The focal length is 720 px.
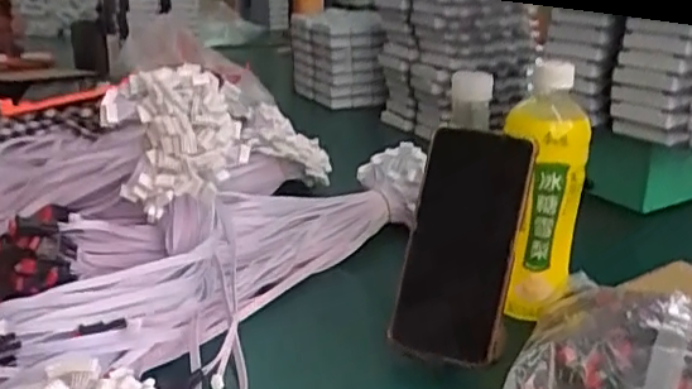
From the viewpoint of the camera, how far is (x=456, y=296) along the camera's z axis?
1.708ft

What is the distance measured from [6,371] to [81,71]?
3.657ft

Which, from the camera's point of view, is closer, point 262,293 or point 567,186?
point 567,186

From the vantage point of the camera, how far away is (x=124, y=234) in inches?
22.69

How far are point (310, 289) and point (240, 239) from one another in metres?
0.08

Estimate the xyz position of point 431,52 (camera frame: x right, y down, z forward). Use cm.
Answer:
(11.0, -18.3, 92.9)

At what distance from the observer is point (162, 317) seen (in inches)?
19.09

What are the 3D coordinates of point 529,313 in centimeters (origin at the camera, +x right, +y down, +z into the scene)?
(14.7, 9.5, 57.8)

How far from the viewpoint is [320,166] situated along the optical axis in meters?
0.84

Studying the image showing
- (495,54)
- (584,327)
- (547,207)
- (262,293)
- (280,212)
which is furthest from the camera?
(495,54)

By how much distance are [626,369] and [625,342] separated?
3.5cm

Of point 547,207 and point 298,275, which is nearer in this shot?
point 547,207

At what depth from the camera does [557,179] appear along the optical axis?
0.53 metres

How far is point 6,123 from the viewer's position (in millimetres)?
869

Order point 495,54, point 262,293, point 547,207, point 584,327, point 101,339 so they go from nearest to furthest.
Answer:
point 101,339
point 584,327
point 547,207
point 262,293
point 495,54

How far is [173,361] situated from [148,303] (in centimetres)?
6.4

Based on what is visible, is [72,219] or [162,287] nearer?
[162,287]

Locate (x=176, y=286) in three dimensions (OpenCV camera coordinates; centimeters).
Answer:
(-12.0, 6.5, 51.1)

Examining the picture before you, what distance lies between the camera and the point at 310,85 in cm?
135.1

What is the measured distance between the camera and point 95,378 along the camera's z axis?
369 mm

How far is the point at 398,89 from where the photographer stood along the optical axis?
108.0 cm

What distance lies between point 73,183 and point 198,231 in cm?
10.2

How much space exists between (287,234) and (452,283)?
7.43 inches
